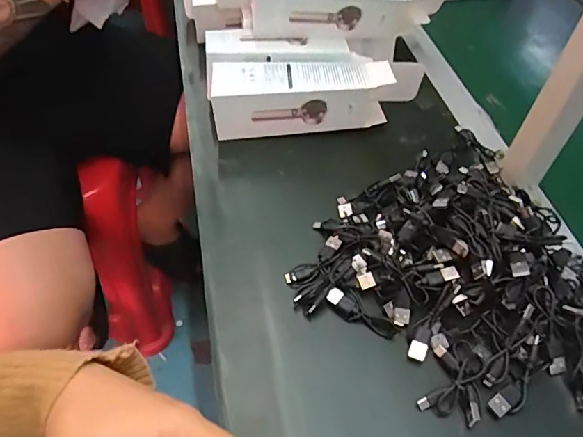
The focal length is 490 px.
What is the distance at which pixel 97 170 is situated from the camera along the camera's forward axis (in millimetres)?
843

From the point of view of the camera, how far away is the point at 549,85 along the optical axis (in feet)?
1.405

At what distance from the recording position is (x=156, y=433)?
262 mm

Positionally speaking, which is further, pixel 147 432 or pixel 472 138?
pixel 472 138

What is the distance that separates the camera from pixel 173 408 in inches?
10.67

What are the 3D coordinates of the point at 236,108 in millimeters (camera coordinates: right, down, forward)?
(-57, -113, 507)

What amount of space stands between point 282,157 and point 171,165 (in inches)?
19.13

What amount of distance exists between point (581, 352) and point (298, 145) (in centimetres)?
32.4

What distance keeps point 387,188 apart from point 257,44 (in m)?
0.223

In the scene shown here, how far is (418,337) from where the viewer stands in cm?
38.0

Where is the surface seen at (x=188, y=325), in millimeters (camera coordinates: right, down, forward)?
(-249, 259, 1192)

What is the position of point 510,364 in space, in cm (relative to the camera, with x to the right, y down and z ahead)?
(16.9, 11.2, 37.8)

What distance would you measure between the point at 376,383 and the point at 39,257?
0.495 metres

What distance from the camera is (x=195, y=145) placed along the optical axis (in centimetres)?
52.4

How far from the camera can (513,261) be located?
0.383 m

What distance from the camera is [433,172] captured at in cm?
50.3

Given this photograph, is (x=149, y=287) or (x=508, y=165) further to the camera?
(x=149, y=287)

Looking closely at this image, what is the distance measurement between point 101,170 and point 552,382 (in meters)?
0.745

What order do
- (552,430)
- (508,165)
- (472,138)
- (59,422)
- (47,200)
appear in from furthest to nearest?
(47,200)
(472,138)
(508,165)
(552,430)
(59,422)

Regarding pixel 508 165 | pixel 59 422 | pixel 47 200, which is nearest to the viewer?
pixel 59 422

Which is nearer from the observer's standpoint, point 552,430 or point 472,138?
point 552,430

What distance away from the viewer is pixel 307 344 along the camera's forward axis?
0.390m
